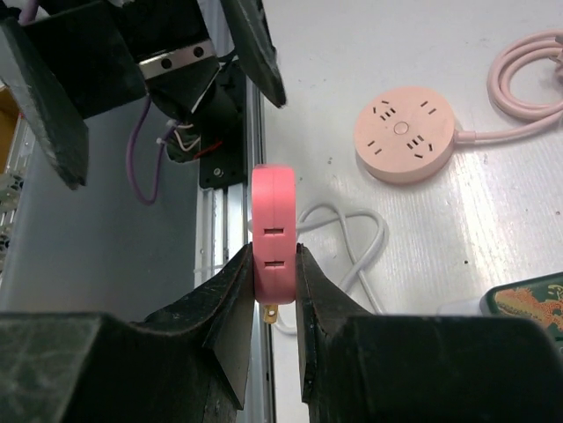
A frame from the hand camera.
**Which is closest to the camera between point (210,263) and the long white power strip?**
I don't see a long white power strip.

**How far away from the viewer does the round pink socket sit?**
34.8 cm.

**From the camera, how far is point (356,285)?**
35.0 cm.

